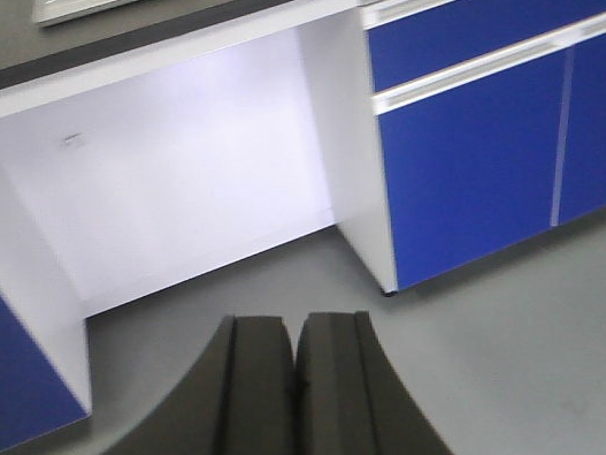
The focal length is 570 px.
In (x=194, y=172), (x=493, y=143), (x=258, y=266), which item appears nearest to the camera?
(x=493, y=143)

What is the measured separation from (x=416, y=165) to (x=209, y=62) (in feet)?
1.518

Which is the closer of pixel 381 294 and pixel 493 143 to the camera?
pixel 493 143

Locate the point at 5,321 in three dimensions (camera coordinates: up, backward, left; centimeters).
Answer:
(-15.1, -90.8, 47.7)

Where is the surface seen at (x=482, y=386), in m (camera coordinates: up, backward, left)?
(-0.292, -1.060, -0.331)

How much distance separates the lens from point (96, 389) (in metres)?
1.214

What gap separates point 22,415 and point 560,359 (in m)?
0.988

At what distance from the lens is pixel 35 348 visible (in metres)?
0.958

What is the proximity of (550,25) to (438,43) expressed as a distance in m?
0.216

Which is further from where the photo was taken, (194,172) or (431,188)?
(194,172)

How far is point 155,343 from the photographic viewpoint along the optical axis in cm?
128.5

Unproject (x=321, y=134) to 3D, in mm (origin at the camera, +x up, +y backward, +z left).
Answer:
(209, -1258, -42)

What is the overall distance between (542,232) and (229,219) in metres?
0.734

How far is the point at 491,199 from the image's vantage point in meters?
1.133

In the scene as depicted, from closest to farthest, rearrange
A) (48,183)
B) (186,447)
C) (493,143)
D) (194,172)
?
(186,447), (493,143), (48,183), (194,172)

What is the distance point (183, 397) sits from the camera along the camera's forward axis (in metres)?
0.085

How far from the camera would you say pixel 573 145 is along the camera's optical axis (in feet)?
3.727

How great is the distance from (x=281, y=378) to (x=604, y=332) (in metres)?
1.174

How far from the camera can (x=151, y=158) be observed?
1194 mm

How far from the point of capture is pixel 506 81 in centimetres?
98.6

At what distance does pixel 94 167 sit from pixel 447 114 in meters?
0.711

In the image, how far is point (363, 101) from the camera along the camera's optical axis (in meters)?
0.941

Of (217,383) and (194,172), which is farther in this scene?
(194,172)
